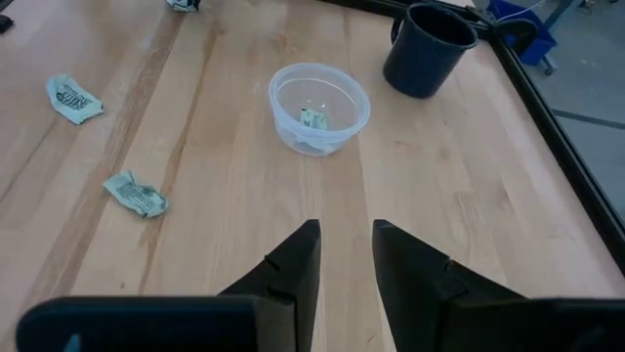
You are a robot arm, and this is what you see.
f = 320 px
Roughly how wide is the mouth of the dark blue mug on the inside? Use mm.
79 mm
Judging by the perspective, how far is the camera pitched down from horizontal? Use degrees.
52 degrees
